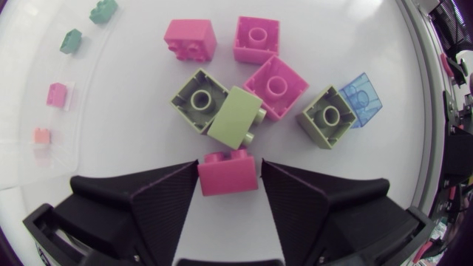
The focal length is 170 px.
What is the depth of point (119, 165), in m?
0.127
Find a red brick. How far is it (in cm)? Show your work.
Pixel: (230, 174)
Edge pixels: (198, 177), (254, 168)
Span in pixels = √((254 - 198)² + (177 - 168)²) = 57 px
Real span ≈ 3.3 cm
Depth = focal length · real span / span in pixels = 170 · 3.3 / 57 = 9.8 cm
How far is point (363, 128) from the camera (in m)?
0.111
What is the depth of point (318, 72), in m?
0.120
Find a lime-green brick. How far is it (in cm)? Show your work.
Pixel: (236, 117)
Edge pixels: (221, 143), (249, 93)
Span in pixels = √((249 - 221)² + (143 - 93)²) = 57 px
Real span ≈ 3.2 cm
Depth = focal length · real span / span in pixels = 170 · 3.2 / 57 = 9.5 cm
